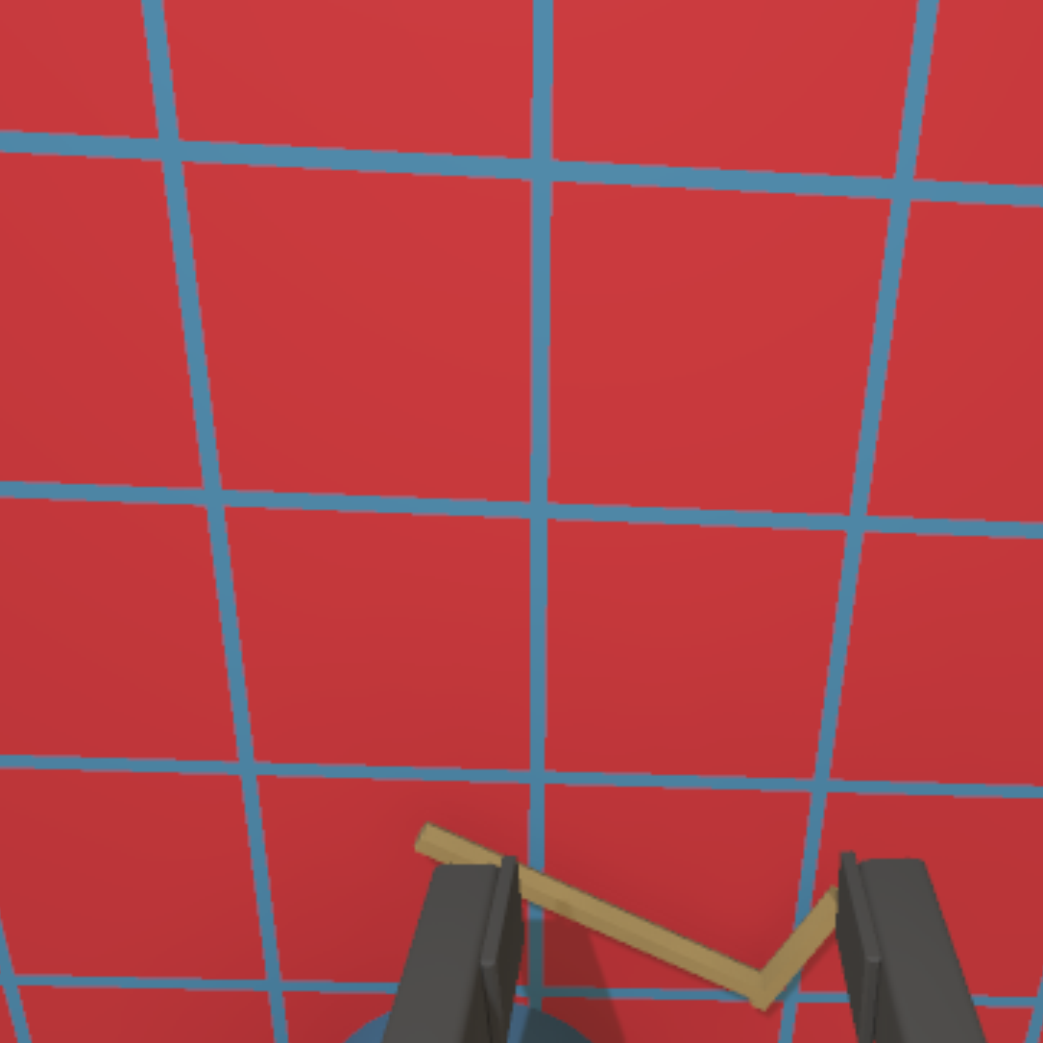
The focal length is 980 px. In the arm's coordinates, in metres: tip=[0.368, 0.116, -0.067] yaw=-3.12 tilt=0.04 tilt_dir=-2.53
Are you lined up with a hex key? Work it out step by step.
Hex key: pixel (643, 929)
Spot straight below the gripper: (673, 807)
Offset right in the image ≈ -0.005 m
Offset up in the image ≈ -0.020 m
Image right, in the arm's axes = (cos(yaw), sin(yaw)) = (cos(-3.12), sin(-3.12)) = (-1.000, -0.022)
Image up, in the arm's axes = (-sin(yaw), cos(yaw)) = (0.022, -1.000)
Move = offset right × image right + offset up × image up = -0.005 × (-1.000, -0.022) + (-0.020) × (0.022, -1.000) = (0.005, 0.020) m
Target = tip + move = (0.368, 0.116) + (0.005, 0.020) = (0.373, 0.136) m
Distance to move = √(0.005² + 0.020²) = 0.021 m
Lined up (within 0.02 m)? 0.021 ≥ 0.02, so no
